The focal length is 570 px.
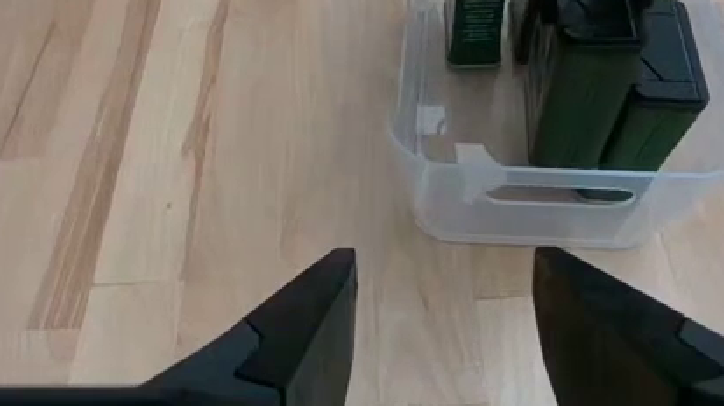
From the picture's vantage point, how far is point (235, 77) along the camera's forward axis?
344 millimetres

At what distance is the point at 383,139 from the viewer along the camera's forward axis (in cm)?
31.3

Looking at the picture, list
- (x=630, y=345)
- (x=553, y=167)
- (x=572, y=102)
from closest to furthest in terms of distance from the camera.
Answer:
(x=630, y=345) → (x=572, y=102) → (x=553, y=167)

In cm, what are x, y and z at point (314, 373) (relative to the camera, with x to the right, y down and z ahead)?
(-0.6, 2.1, 7.3)

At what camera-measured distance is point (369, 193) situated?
11.71 inches

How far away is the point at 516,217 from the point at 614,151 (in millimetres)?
51

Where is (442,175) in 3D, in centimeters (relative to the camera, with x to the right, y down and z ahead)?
(3.3, -1.1, 23.2)

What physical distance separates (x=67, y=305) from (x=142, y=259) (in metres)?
0.040

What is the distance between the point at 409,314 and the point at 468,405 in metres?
0.047

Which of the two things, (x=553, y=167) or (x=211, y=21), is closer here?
(x=553, y=167)

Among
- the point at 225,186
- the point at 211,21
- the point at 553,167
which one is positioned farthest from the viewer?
the point at 211,21

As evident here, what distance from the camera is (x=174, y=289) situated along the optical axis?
0.281 metres

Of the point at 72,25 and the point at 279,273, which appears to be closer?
the point at 279,273

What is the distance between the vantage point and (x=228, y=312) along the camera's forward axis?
273 mm

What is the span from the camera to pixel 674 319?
7.3cm

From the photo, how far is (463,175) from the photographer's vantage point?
0.229 metres

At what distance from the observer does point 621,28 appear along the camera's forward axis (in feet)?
0.632

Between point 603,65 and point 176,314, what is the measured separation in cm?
21.7

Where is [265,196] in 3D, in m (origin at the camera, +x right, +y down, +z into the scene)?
(-0.050, -0.004, 0.302)

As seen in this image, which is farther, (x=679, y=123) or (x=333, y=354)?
(x=679, y=123)

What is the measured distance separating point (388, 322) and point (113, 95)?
0.218 metres

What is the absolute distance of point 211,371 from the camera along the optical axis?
2.45 inches

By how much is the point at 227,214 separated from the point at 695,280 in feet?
0.759
